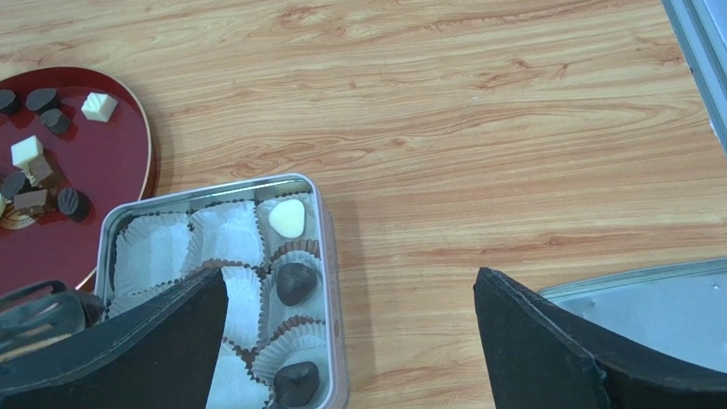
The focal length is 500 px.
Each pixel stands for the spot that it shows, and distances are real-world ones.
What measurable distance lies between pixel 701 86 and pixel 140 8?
0.605 meters

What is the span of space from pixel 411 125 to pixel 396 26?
0.412ft

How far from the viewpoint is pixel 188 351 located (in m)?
0.113

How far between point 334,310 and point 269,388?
0.073m

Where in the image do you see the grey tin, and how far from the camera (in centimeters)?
[109, 250], 40.2 centimeters

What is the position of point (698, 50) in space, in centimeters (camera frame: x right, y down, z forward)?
(31.9, -14.6, 48.5)

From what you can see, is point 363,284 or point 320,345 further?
point 363,284

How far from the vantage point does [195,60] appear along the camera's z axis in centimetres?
54.8

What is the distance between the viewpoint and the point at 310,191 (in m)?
0.414

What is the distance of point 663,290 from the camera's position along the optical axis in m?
0.366

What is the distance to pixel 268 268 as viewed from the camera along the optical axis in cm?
39.1

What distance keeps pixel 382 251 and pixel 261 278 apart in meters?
0.102

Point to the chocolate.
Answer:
(297,283)

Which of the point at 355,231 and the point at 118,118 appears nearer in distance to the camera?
the point at 355,231

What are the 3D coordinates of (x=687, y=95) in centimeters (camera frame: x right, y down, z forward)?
(28.0, -9.4, 43.8)

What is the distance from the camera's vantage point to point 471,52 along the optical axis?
1.623 ft

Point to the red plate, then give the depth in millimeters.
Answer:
(112,167), 495 millimeters

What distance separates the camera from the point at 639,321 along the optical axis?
1.178 ft

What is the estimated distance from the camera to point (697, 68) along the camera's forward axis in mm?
463

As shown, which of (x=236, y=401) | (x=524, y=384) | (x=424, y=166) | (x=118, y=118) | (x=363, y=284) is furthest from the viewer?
(x=118, y=118)
